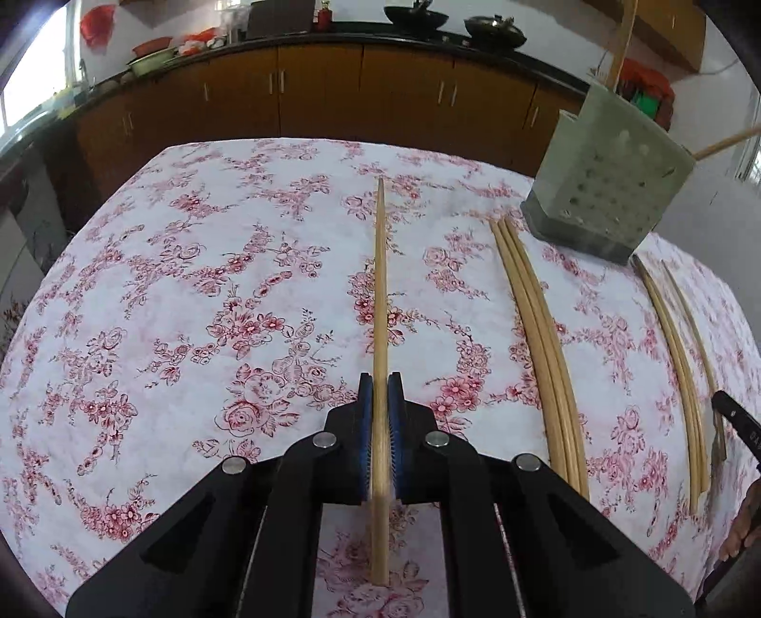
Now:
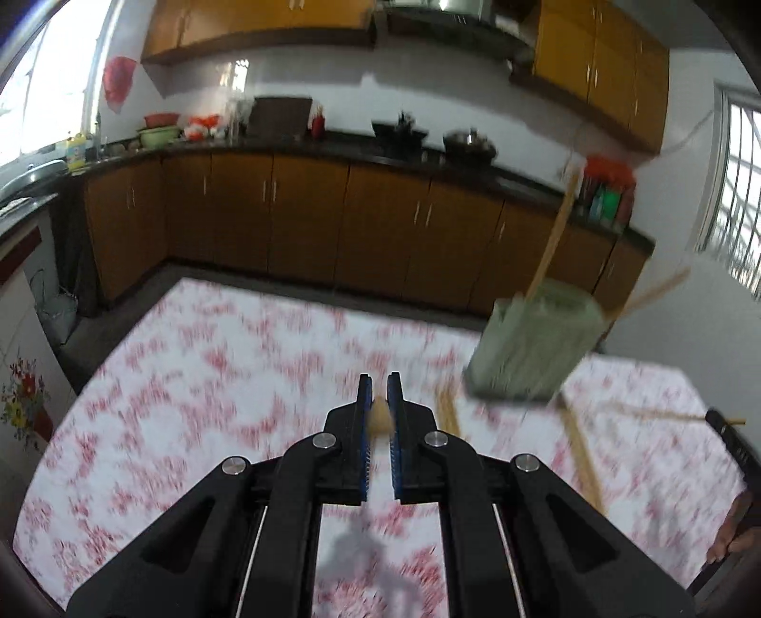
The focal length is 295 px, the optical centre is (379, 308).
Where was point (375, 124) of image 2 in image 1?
[388, 8]
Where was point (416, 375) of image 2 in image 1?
[461, 199]
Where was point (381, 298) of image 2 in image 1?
hidden
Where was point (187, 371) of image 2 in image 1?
[150, 223]
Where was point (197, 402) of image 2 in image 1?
[153, 251]
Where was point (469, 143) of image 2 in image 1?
[494, 25]
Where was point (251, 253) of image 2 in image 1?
hidden
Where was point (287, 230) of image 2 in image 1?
[299, 119]
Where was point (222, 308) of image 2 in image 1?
[206, 156]
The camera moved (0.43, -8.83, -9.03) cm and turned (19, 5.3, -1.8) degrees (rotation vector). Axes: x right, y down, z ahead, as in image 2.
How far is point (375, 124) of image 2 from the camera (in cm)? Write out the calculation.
In image 1: (388, 8)
Lens distortion: too large to triangulate
Depth by eye ≈ 129.5 cm
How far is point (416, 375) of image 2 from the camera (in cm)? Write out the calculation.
In image 1: (461, 199)
Lens distortion: too large to triangulate
Depth by eye ≈ 34.4 cm
